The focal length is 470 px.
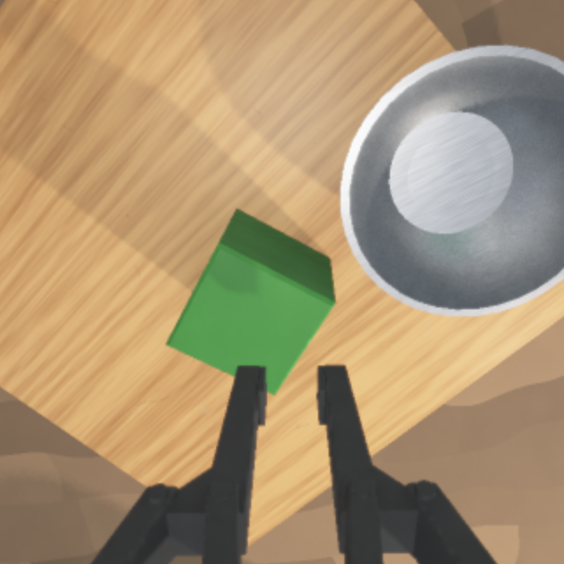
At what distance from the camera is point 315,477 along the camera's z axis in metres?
0.278

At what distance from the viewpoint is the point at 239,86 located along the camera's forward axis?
7.56 inches

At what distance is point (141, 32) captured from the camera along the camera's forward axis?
18.5 centimetres

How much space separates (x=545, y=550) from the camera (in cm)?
29.8

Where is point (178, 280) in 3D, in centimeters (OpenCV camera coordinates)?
(-5.0, -0.2, 23.0)

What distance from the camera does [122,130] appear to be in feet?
0.662

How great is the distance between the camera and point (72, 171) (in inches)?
8.28

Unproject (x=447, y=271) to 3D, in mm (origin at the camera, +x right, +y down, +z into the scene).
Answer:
(71, -5, 203)

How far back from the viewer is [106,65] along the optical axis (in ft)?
0.627

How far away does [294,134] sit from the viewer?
199mm
